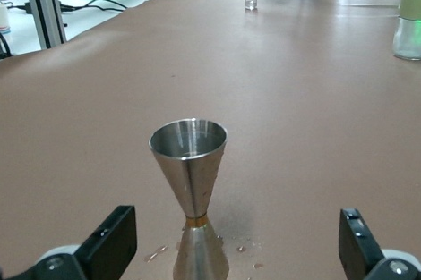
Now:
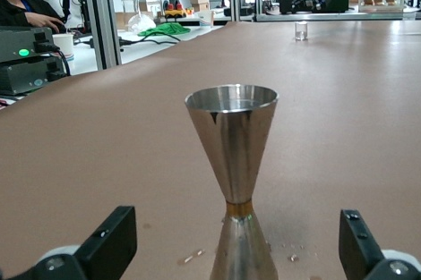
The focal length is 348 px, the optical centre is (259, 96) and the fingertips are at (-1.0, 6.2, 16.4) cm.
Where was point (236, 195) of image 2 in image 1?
[194, 212]
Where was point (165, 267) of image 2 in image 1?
[134, 264]
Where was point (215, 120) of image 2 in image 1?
[176, 163]
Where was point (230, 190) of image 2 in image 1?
[189, 210]
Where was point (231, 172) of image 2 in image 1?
[190, 197]
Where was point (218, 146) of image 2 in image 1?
[179, 180]
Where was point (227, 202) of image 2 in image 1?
[187, 217]
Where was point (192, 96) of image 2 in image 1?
[154, 135]
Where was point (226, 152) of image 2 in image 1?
[186, 184]
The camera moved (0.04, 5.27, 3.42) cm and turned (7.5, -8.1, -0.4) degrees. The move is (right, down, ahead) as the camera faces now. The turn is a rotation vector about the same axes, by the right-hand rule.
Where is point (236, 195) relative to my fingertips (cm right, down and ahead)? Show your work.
Same point in image 1: (194, 212)
Lens distortion: small
Without the rotation = (194, 212) rotated by (-7.5, 8.1, 0.4) degrees = (241, 262)
Disparity in y = 262 - 195 = 67 px
Pixels from centre = 262 - 96 = 166 px
Depth = (focal length * move down - pixels from centre * move ahead) / disparity = (348 * 5.27 - 166 * 3.42) / 67 = (1833.96 - 567.72) / 67 = 1266.24 / 67 = 18.9 cm
Right of the camera = (x - centre x) * depth / focal length = (236 - 259) * 18.9 / 348 = -1.2 cm
Down from the camera = (y - centre y) * depth / focal length = (195 - 96) * 18.9 / 348 = 5.4 cm
From the fingertips = (right, down, depth) - fingertips = (-1.2, 5.4, 18.9) - (-1.0, 6.2, 16.4) = (-0.2, -0.8, 2.5) cm
Is that point where the fingertips would close? no
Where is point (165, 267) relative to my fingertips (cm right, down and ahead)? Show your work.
Same point in image 1: (134, 264)
Lens distortion: small
Without the rotation = (134, 264) rotated by (-7.5, 8.1, 0.4) degrees = (179, 315)
Disparity in y = 315 - 267 = 48 px
Pixels from centre = 315 - 96 = 219 px
Depth = (focal length * move down - pixels from centre * move ahead) / disparity = (348 * 5.27 - 219 * 3.42) / 48 = (1833.96 - 748.98) / 48 = 1084.98 / 48 = 22.6 cm
Right of the camera ~ -6.2 cm
Down from the camera ~ 11.2 cm
From the fingertips = (right, down, depth) - fingertips = (-6.2, 11.2, 22.6) - (-1.0, 6.2, 16.4) = (-5.2, 5.0, 6.2) cm
Is that point where the fingertips would close? no
